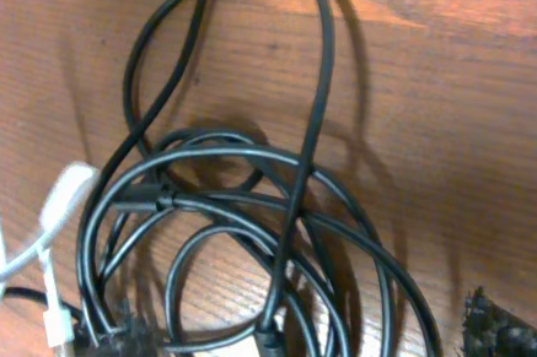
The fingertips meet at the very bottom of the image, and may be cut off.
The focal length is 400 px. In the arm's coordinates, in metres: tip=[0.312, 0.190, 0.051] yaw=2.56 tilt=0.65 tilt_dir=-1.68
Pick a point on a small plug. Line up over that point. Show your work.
Small plug: at (269, 339)
Where the gripper would land: (344, 319)
Gap right in the picture ≈ -0.027 m
Gap up in the picture ≈ -0.008 m
Picture right, in the arm's axes = (cos(yaw), sin(yaw)) = (cos(2.56), sin(2.56)) = (-0.836, 0.549)
Picture up, in the arm's axes = (-sin(yaw), cos(yaw)) = (-0.549, -0.836)
Move = gap right * picture right + gap up * picture up = -0.027 * (-0.836, 0.549) + (-0.008) * (-0.549, -0.836) = (0.027, -0.008) m
New position = tip + move = (0.312, 0.190) + (0.027, -0.008) = (0.339, 0.182) m
Length of the move = sqrt(0.027^2 + (-0.008)^2) = 0.028 m
Already lined up (within 0.02 m)? 0.028 >= 0.02, so no
